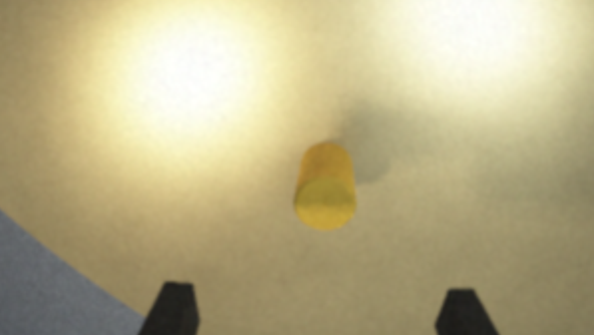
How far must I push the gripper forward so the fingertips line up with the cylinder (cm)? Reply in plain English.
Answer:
6.3 centimetres ahead.
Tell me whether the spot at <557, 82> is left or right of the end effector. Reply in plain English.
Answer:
Right!
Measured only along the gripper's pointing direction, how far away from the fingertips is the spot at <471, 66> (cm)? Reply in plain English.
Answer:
Approx. 10.2 centimetres.
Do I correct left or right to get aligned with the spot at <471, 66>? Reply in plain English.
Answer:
I'd say right.
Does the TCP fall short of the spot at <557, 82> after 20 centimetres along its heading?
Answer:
no
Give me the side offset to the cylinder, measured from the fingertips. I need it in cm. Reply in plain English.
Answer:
Something like 0.4 centimetres right.
